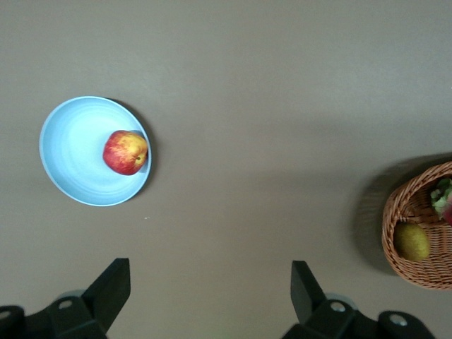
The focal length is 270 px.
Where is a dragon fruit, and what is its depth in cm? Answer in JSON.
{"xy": [441, 195], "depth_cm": 45.2}
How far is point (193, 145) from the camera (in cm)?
50.3
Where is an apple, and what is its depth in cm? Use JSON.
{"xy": [124, 155], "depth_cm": 44.3}
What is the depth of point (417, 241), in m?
0.465
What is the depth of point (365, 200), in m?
0.524
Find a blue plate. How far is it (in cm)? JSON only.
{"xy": [75, 132], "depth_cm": 49.6}
